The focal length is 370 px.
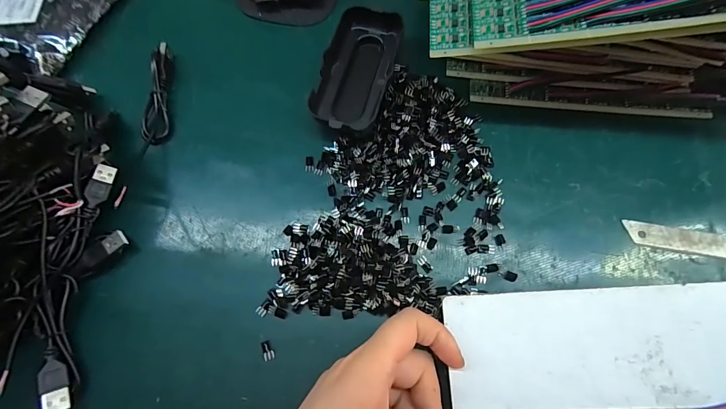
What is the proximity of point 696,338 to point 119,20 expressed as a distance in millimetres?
488

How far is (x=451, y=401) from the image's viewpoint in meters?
0.201

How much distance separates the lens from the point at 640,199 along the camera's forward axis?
26.6cm

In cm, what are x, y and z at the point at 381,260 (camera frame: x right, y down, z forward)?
(1.3, 3.8, 24.9)

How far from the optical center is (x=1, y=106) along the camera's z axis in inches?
8.70

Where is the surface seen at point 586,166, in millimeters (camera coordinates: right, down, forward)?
(174, -30, 277)

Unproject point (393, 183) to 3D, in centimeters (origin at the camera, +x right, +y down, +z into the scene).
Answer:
(2.3, -1.6, 27.4)

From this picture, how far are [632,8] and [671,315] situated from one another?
0.180 metres

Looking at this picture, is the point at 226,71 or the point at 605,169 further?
the point at 226,71

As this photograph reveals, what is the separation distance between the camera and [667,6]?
0.196 m

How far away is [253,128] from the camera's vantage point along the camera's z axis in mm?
296

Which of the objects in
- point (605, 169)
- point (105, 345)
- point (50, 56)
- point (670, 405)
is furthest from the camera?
point (50, 56)

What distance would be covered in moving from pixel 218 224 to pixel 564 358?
240 millimetres

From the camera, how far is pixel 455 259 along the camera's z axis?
0.258 meters

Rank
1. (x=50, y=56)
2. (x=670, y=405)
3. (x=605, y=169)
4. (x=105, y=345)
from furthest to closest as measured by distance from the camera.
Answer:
(x=50, y=56) → (x=605, y=169) → (x=105, y=345) → (x=670, y=405)

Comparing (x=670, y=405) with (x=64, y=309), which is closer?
(x=670, y=405)

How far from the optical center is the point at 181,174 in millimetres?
289

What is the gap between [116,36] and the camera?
0.328 m

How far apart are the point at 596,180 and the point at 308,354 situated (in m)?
0.246

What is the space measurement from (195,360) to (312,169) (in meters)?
0.149

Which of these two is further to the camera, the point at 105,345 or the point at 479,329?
the point at 105,345

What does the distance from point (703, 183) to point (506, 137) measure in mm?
150

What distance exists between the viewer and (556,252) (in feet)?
0.843
